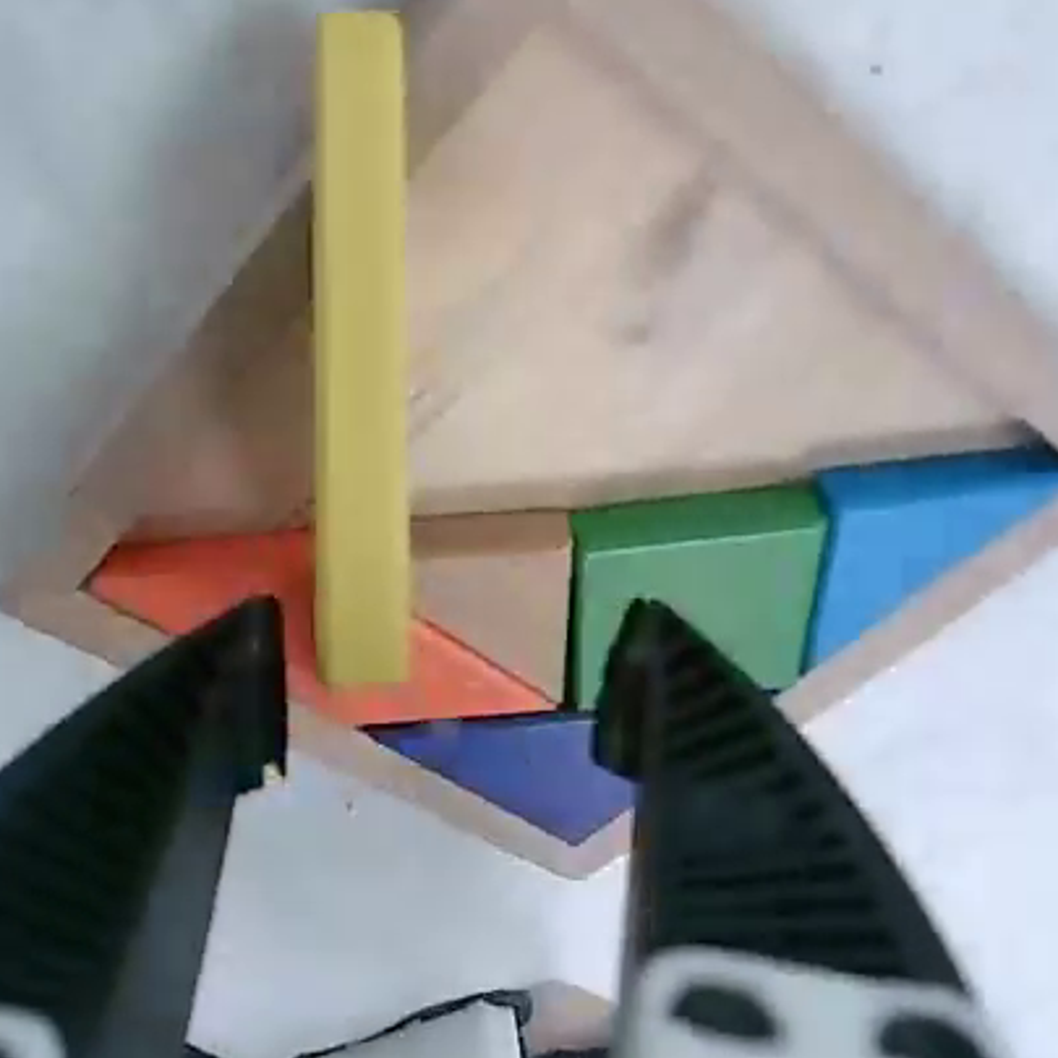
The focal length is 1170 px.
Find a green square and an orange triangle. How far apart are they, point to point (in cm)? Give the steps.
Green square: pixel (732, 560), depth ≈ 16.8 cm
Orange triangle: pixel (176, 586), depth ≈ 17.0 cm
Difference in the image plane ≈ 8.0 cm
Depth difference = 17.0 − 16.8 = 0.2 cm
Straight-line distance = √(difference in the image plane² + depth difference²) = √(8.0² + 0.2²) = 8.0 cm
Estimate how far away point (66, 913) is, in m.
0.09
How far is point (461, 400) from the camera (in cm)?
15.9
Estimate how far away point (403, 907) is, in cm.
22.8
